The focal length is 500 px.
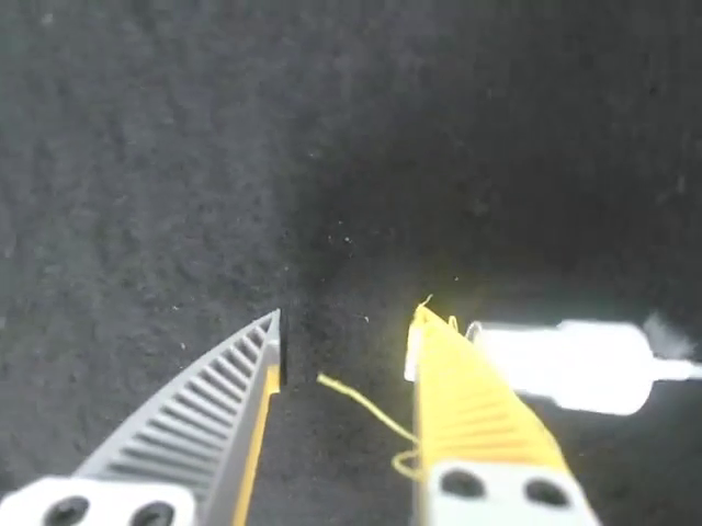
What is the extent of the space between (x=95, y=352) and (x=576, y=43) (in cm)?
13.7

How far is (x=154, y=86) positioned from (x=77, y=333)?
0.222ft

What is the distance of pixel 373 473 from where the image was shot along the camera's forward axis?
151mm

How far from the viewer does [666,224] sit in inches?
4.77

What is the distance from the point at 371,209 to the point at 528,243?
0.130 feet

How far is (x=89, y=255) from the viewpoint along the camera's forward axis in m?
0.12

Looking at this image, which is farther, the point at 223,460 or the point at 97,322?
the point at 97,322

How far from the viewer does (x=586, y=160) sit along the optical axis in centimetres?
11.5

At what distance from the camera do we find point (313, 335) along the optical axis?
0.13 metres

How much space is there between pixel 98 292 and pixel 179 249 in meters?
0.03

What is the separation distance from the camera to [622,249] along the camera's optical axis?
124mm

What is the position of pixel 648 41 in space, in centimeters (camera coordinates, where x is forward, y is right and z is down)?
(10.5, 6.6, -4.5)

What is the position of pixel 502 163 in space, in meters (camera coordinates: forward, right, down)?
(0.115, 0.038, -0.021)

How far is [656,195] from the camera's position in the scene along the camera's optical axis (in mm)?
118

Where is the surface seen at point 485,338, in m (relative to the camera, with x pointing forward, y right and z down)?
(0.132, 0.039, 0.022)

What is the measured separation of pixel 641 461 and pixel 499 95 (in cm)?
12.0

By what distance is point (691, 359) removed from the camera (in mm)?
137

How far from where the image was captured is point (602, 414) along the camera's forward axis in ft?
0.47

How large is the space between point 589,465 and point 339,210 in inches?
4.35

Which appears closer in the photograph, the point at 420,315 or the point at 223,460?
the point at 223,460
